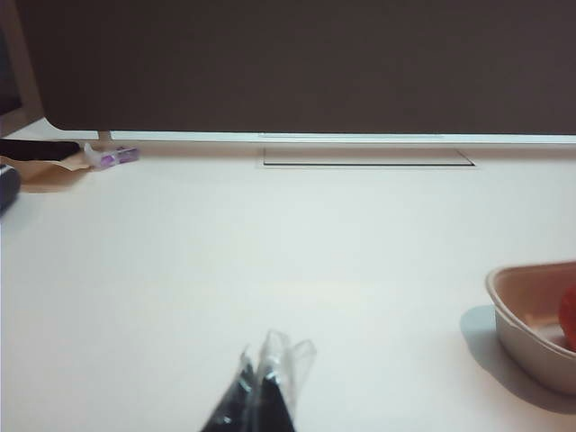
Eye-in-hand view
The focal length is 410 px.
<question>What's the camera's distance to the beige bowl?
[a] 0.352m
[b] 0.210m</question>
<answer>a</answer>
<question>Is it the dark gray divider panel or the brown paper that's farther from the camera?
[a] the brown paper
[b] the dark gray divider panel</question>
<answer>b</answer>
